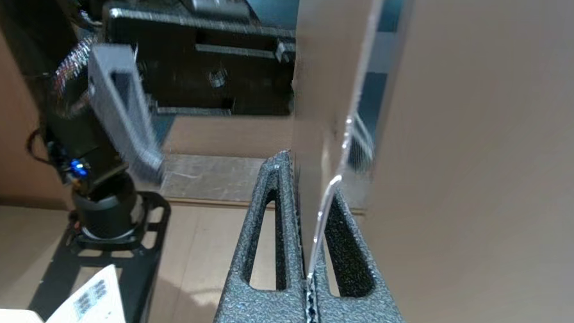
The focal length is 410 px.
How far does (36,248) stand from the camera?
48.04 inches

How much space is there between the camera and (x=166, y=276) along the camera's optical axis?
1161 mm

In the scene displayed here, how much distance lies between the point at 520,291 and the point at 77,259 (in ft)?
1.794

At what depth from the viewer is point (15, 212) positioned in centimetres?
133.8

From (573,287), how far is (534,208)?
8.7 centimetres

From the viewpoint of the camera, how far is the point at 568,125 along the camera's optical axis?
0.389 meters

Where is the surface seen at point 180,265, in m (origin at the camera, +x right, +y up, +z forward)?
(-0.315, -0.306, 1.176)

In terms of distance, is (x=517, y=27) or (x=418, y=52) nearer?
(x=517, y=27)

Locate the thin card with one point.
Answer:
[322, 85]

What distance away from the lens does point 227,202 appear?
4.429ft

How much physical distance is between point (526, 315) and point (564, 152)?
0.170 meters

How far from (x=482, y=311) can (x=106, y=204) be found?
0.497 m

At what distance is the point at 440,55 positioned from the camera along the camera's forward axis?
2.314 ft

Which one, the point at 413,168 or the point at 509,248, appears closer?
the point at 509,248

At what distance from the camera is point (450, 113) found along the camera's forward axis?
25.58 inches

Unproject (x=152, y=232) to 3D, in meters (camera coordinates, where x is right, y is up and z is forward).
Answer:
(-0.206, -0.109, 0.610)

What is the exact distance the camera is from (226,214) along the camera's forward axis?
51.97 inches

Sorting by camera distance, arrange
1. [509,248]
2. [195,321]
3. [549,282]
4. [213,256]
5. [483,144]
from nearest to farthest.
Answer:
[549,282]
[509,248]
[483,144]
[195,321]
[213,256]
